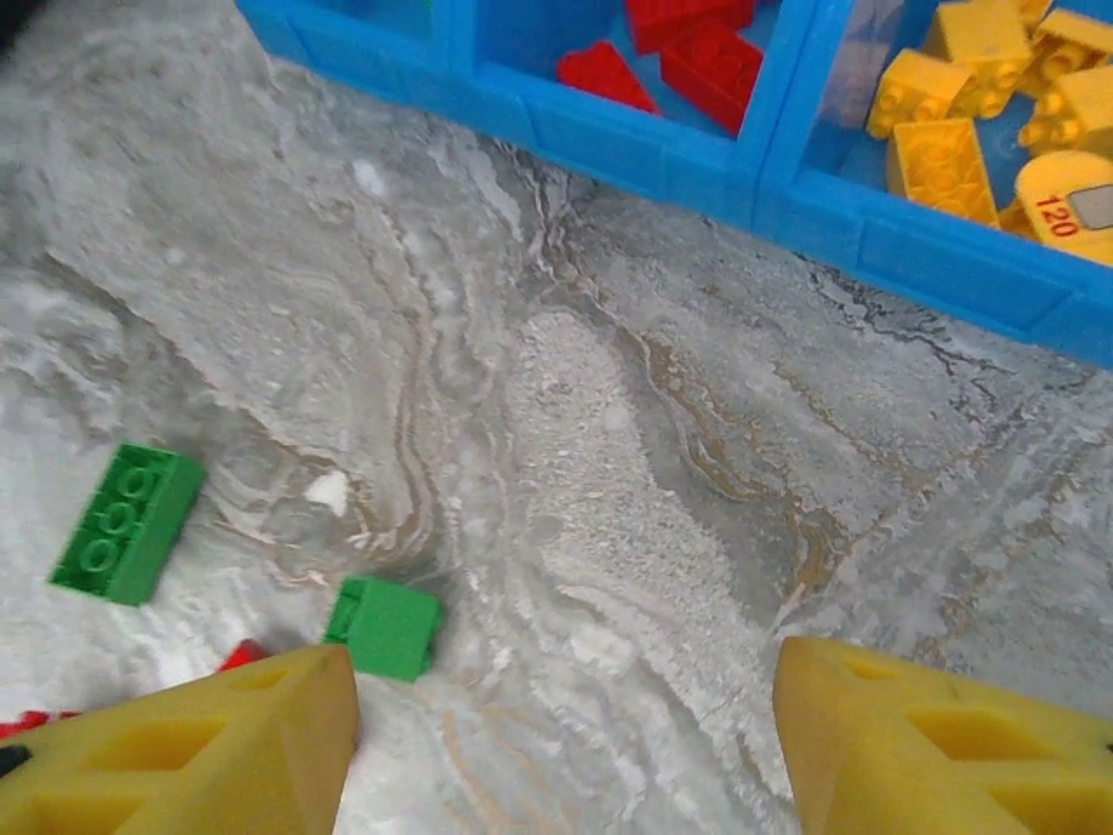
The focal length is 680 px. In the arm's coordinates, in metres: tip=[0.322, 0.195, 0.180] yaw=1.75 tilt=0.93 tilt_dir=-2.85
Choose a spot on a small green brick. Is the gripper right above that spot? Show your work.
Small green brick: pixel (385, 627)
Going straight down, the gripper lands at: (639, 731)
Error right in the image: about -0.086 m
Error up in the image: about 0.035 m
Image right, in the arm's axes = (cos(yaw), sin(yaw)) = (cos(1.75), sin(1.75)) = (-0.178, 0.984)
Image up, in the arm's axes = (-sin(yaw), cos(yaw)) = (-0.984, -0.178)
Move = error right * image right + error up * image up = -0.086 * (-0.178, 0.984) + 0.035 * (-0.984, -0.178) = (-0.019, -0.091) m
New position = tip + move = (0.322, 0.195) + (-0.019, -0.091) = (0.303, 0.104) m
Distance to move = sqrt((-0.019)^2 + (-0.091)^2) = 0.093 m
Lined up (within 0.02 m)? 0.093 >= 0.02, so no
